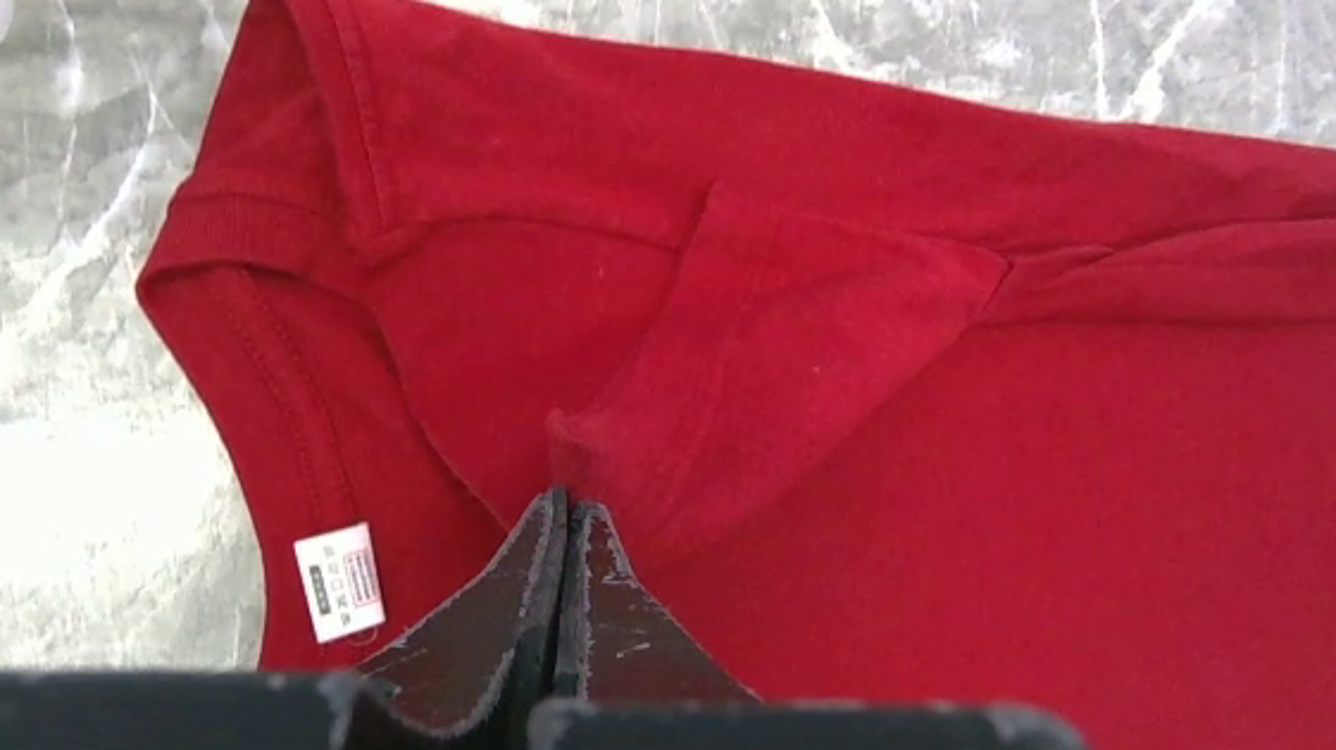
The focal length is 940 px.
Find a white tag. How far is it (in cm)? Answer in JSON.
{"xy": [336, 560], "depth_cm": 23.5}
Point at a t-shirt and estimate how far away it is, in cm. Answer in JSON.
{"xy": [951, 398], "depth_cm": 31.4}
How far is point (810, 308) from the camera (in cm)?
27.6
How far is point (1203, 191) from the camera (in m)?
0.349
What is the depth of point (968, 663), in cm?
30.4
